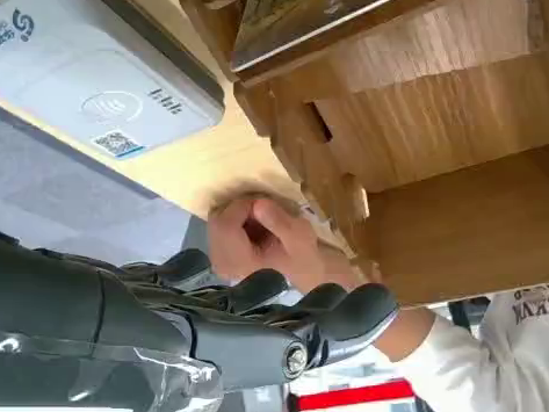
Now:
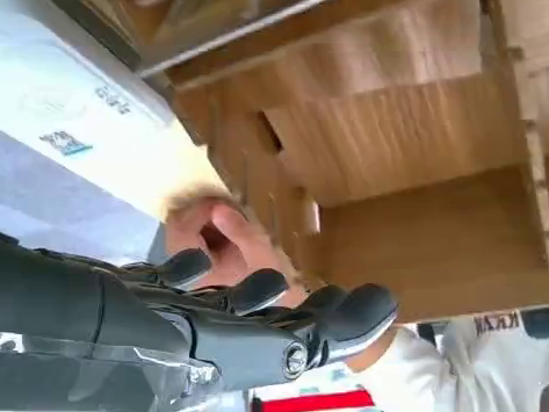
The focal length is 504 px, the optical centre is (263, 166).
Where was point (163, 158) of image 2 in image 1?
[205, 156]
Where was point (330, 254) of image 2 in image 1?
[379, 238]
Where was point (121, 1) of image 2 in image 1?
[193, 6]
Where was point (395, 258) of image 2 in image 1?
[446, 237]
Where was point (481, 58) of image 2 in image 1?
[528, 40]
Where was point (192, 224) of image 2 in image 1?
[233, 219]
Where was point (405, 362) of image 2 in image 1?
[444, 351]
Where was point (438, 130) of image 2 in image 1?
[483, 112]
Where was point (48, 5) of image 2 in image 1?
[109, 14]
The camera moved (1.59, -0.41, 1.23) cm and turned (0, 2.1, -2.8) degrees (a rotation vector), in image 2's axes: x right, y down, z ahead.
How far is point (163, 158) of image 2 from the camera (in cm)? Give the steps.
In image 1: (205, 156)
Lens distortion: small
With the camera's turn undone = (205, 156) rotated by (0, -2.1, 2.8) degrees = (187, 153)
Shift in x = 187 - 163 = 24 px
Pixels from centre = 187 - 263 = -76 px
Depth = (focal length × move right - pixels from centre × move ahead) / shift = (504 × 1.59 - (-76) × 1.23) / 24 = (801.36 - (-93.48)) / 24 = 894.84 / 24 = 37.3 cm
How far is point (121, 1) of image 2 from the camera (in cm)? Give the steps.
In image 1: (193, 6)
Lens distortion: small
With the camera's turn undone = (193, 6) rotated by (0, -2.1, 2.8) degrees = (182, 1)
Shift in x = 182 - 121 = 61 px
Pixels from centre = 182 - 263 = -81 px
Depth = (focal length × move right - pixels from centre × move ahead) / shift = (504 × 1.59 - (-81) × 1.23) / 61 = (801.36 - (-99.63)) / 61 = 900.99 / 61 = 14.8 cm
